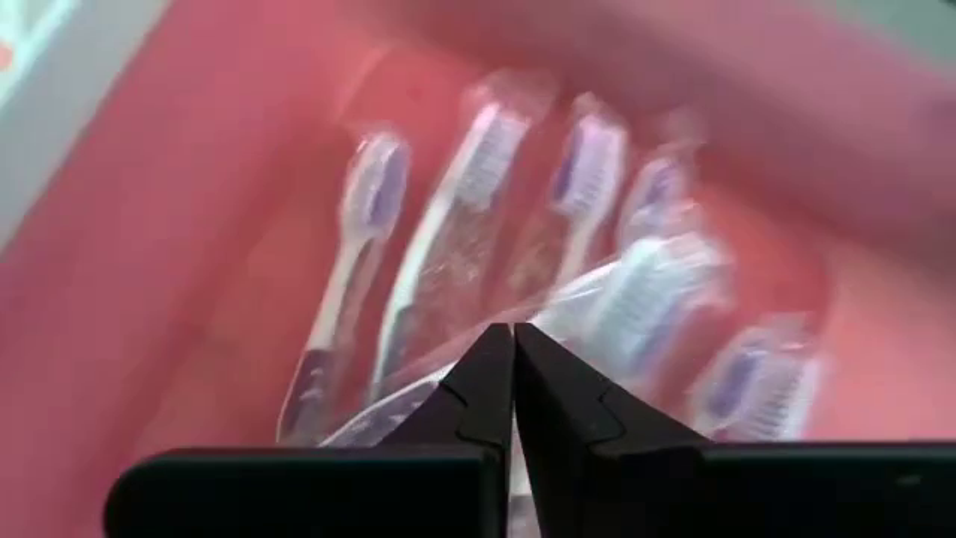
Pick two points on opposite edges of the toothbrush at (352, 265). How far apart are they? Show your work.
True size ≈ 8.8 cm
Edge pixels: (305, 436), (390, 134)
Size in pixels = √((390 - 305)² + (436 - 134)²) = 314 px
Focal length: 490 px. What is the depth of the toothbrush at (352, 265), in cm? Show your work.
Distance from the camera = focal length × true size / size in pixels = 490 × 8.8 / 314 = 13.7 cm
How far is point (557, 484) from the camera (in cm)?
7.2
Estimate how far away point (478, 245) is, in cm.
13.9
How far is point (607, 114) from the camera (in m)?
0.142
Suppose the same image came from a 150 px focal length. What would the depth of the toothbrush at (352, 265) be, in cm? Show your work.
Distance from the camera = focal length × true size / size in pixels = 150 × 8.8 / 314 = 4.2 cm
